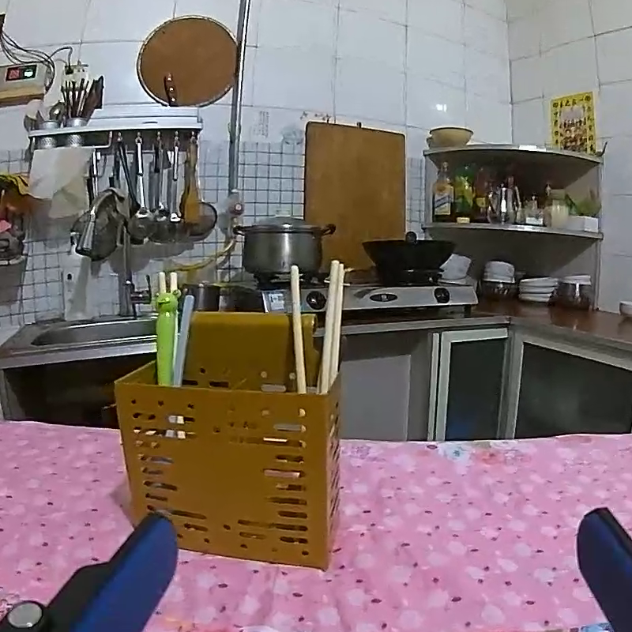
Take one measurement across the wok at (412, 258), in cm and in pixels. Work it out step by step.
True span ≈ 25.7 cm
Endpoints: (371, 261), (449, 257)
Span in the image = √((449 - 371)² + (261 - 257)²) = 78 px
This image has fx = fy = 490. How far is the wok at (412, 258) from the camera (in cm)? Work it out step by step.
Depth = focal length · true span / span in the image = 490 · 25.7 / 78 = 161.4 cm
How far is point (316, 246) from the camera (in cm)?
138.2
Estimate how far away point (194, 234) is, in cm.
150.4
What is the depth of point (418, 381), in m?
1.47
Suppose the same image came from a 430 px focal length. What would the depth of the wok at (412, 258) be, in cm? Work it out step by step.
Depth = focal length · true span / span in the image = 430 · 25.7 / 78 = 141.7 cm
